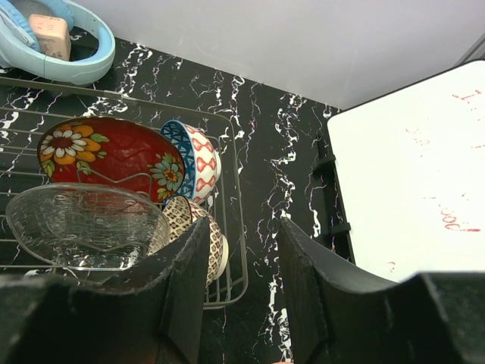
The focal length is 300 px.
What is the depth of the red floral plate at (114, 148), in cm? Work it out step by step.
Physical size ≈ 14.5 cm
Opposite edges: (40, 141), (184, 169)
Size in the image = √((184 - 40)² + (169 - 141)²) = 147 px
Depth = focal length × physical size / size in the image = 300 × 14.5 / 147 = 29.6 cm
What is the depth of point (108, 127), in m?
0.300
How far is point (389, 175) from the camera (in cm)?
48.7
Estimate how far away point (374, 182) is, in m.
0.493
